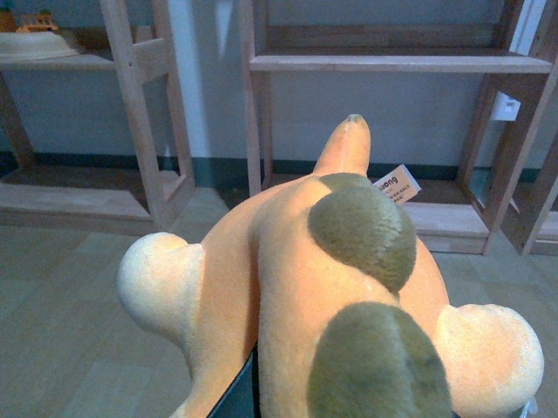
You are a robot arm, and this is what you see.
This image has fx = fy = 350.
Report the depth value at point (547, 200). (Unit: mm) No need to be exact. Answer in JSON. Answer: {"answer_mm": 830}
Give the depth of point (140, 363) relative to the camera. (Unit: mm) No need to be exact. Answer in JSON. Answer: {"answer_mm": 659}
Distance, point (547, 200) to point (554, 273)? (Unit: mm) No need to be exact. Answer in JSON. Answer: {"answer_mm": 177}
Less than 1000 millimeters between the lens and point (57, 383)? Answer in JSON. Answer: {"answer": true}
what depth is point (66, 44) at
(Unit: mm) No need to be exact. Answer in JSON. Answer: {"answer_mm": 875}
How far away does point (219, 195) sit from the point where this was shot? (Unit: mm) No need to be exact. Answer in JSON. Answer: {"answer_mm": 1165}
Does the gap between the lens and point (554, 273) exceed 600 millimeters? Answer in JSON. Answer: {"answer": true}
At what distance from the camera does point (99, 394) appear? (Unit: mm) No need to be exact. Answer in JSON. Answer: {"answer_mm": 614}
